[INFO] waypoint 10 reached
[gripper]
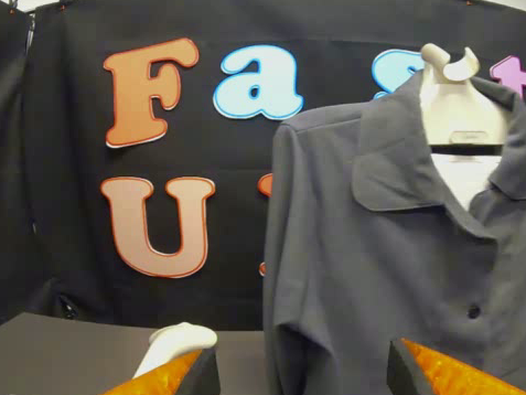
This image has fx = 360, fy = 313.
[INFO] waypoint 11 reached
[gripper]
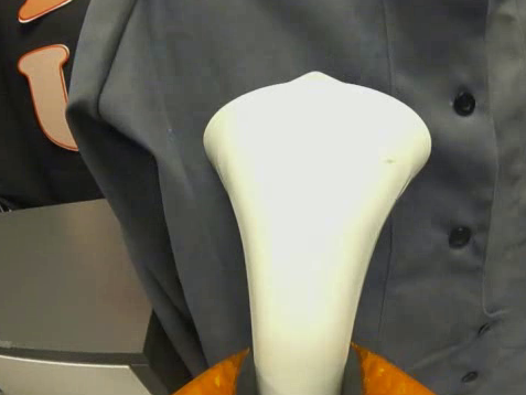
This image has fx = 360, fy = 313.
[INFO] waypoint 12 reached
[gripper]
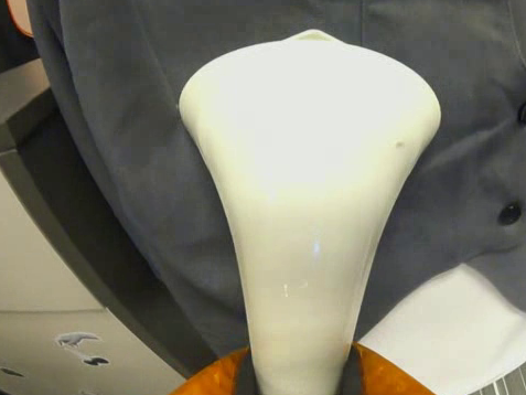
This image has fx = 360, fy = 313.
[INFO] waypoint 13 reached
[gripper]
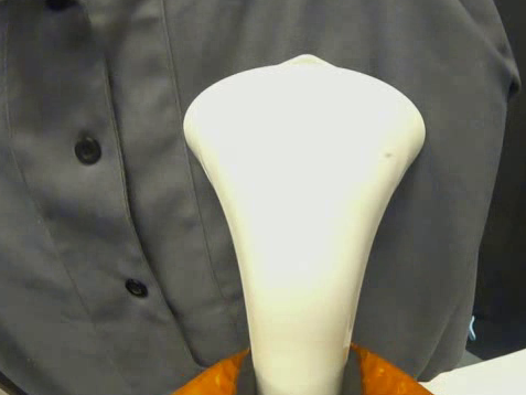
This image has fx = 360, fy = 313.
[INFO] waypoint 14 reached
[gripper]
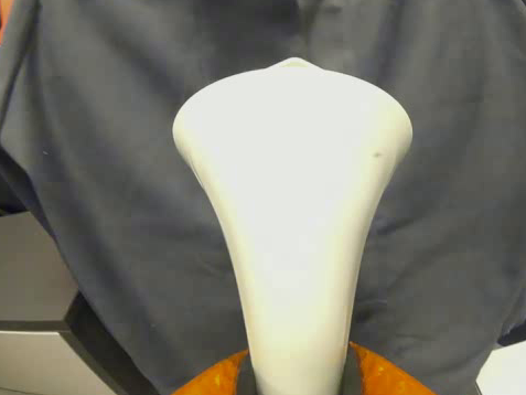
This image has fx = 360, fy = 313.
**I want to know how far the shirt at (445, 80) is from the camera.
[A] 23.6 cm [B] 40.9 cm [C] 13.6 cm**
A

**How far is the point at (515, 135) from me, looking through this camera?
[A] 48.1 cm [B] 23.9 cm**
B

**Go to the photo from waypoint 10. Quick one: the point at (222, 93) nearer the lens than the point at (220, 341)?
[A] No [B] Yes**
A

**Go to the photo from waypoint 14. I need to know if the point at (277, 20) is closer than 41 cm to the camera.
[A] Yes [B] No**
A

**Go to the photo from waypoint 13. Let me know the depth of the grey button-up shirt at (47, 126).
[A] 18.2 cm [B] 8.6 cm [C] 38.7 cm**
A

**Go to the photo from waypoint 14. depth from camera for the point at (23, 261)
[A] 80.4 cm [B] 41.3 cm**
B

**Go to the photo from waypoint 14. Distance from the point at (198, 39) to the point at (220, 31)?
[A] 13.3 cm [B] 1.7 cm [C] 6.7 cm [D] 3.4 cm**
B

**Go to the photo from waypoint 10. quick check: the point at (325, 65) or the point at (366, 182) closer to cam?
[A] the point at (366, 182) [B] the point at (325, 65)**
A

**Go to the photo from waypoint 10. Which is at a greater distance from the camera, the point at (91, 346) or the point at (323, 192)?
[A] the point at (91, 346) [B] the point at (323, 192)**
A

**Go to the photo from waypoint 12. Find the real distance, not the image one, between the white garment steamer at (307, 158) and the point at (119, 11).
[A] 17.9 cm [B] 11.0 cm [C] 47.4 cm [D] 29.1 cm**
B

